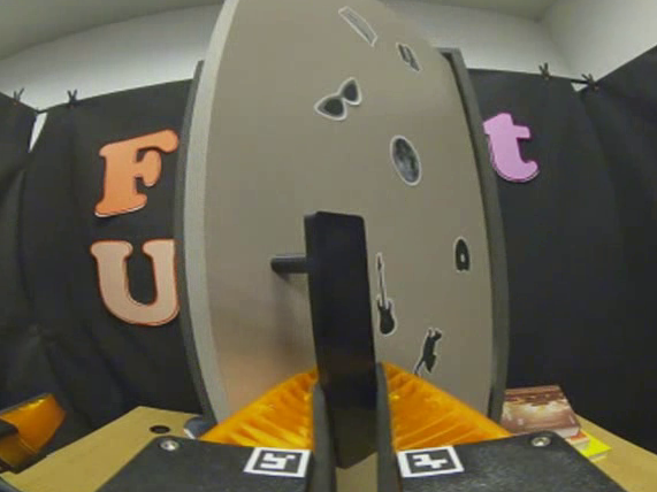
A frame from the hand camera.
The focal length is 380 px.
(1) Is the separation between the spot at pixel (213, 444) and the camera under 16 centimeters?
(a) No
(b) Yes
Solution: b
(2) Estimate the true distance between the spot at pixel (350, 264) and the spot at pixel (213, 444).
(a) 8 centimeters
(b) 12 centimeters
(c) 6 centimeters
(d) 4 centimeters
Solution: a
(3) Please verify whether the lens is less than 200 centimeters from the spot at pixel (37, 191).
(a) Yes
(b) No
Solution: a
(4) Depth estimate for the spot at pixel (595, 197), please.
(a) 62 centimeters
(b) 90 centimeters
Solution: b
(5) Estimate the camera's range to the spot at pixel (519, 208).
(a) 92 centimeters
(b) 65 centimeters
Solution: a
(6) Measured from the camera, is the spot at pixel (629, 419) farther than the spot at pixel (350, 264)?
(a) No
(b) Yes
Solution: b
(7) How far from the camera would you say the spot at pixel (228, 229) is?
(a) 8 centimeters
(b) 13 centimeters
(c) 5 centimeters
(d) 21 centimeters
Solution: b
